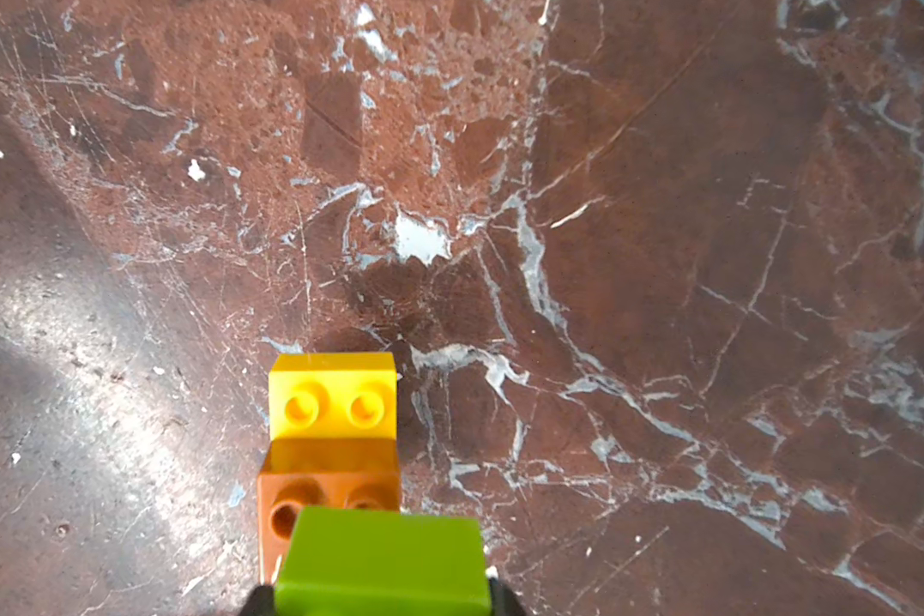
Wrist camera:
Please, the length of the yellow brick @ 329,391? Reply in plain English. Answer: The longest measurement of the yellow brick @ 329,391 is around 32 mm.
